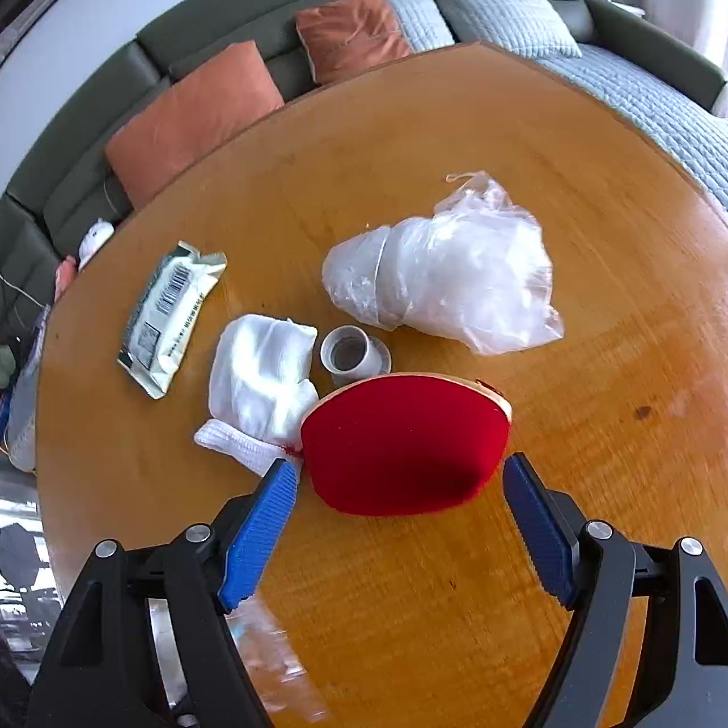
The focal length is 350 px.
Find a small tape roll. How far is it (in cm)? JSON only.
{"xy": [352, 357], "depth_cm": 16.5}
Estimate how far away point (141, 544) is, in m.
0.18
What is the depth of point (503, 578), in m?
0.13
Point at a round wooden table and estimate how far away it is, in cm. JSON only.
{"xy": [627, 473], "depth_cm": 13.6}
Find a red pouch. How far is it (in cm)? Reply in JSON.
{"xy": [406, 434], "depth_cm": 12.6}
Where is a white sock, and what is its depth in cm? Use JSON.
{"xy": [264, 371], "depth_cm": 16.2}
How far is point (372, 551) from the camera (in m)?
0.15
